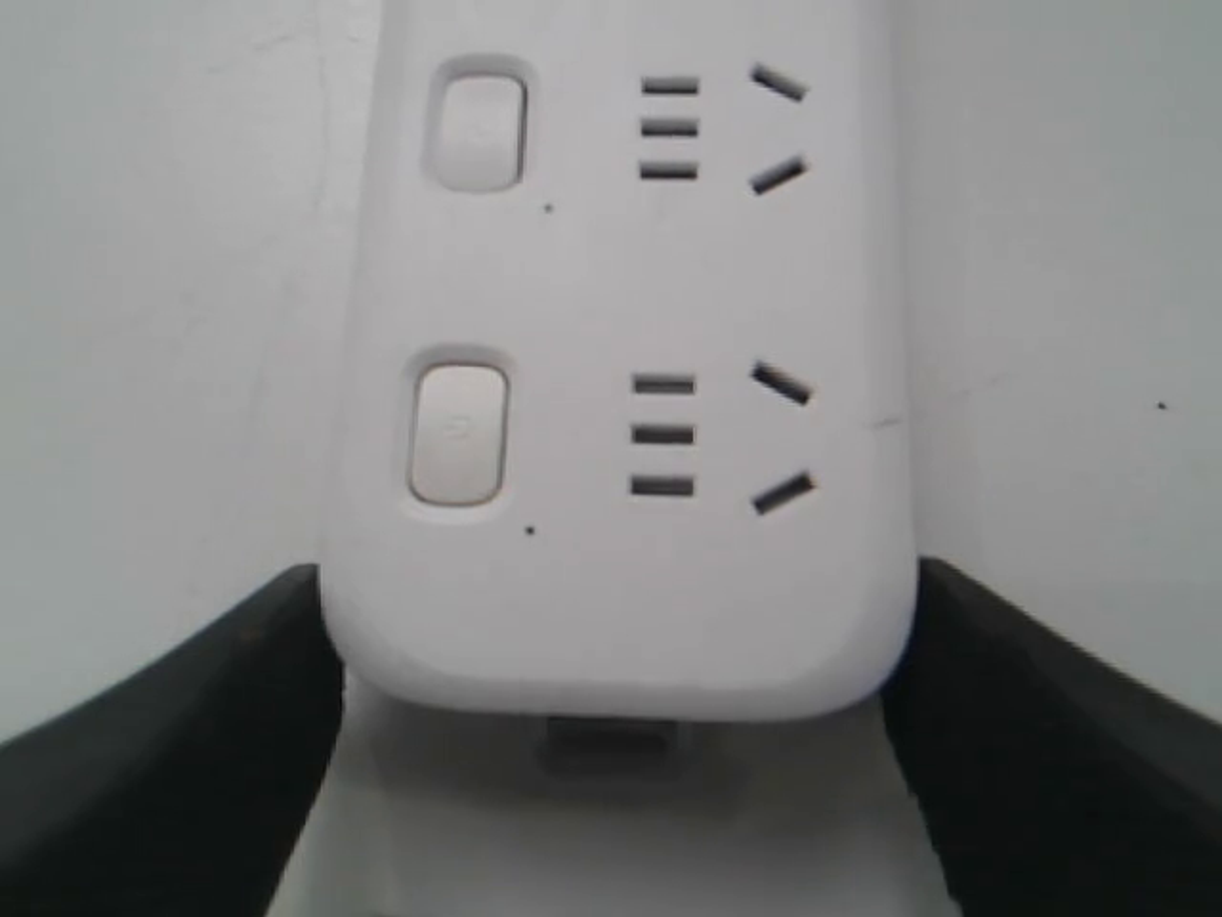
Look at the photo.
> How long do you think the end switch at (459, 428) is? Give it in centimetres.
Around 1.6cm long.
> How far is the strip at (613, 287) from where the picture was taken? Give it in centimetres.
Around 10.5cm.
